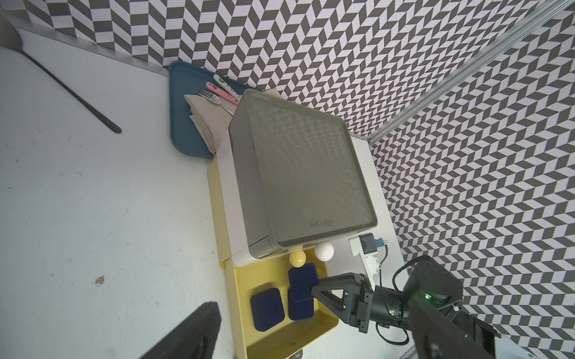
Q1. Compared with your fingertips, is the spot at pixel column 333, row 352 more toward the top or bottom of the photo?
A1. bottom

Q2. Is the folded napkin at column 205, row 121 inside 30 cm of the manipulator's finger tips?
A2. no

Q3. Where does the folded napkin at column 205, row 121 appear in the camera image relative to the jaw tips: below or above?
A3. above

